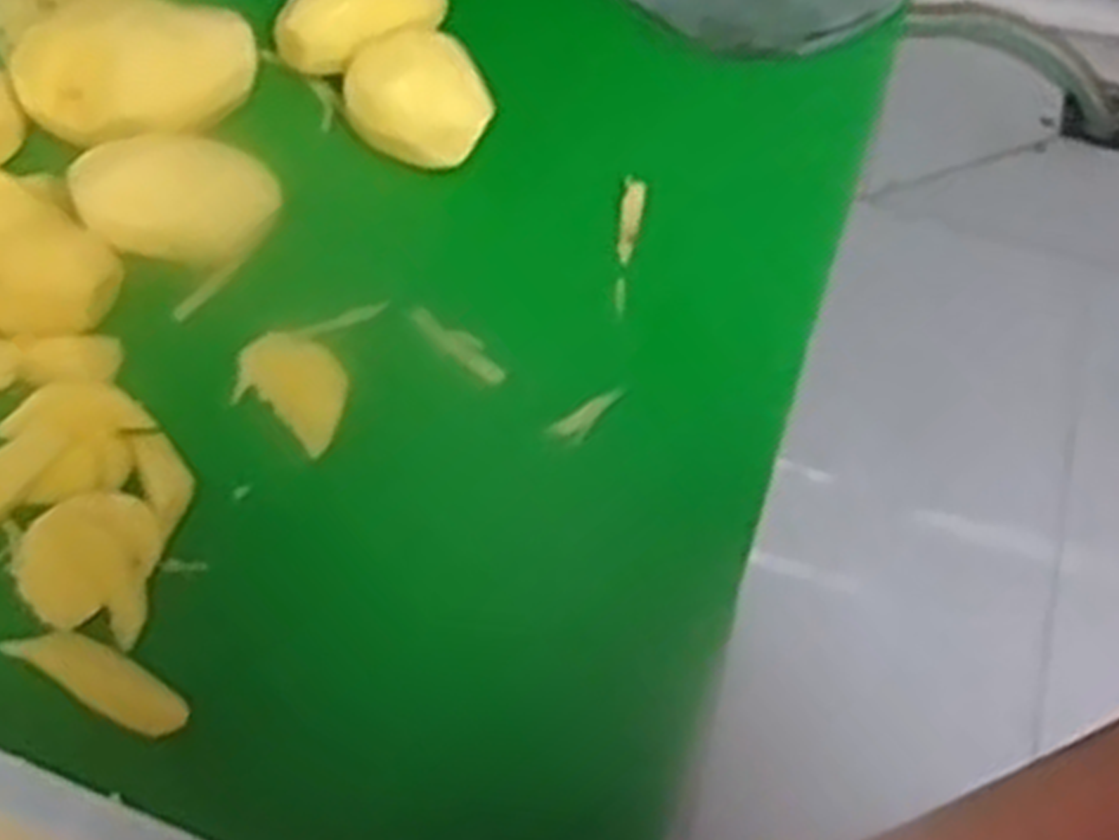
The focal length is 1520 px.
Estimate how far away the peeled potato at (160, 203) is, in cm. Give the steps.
Edges: (66, 183), (280, 211)
True span ~ 8.5 cm
Apparent span = sqrt((280 - 66)**2 + (211 - 183)**2) = 216 px
Distance from the camera = focal length * true span / apparent span = 1520 * 8.5 / 216 = 59.8 cm
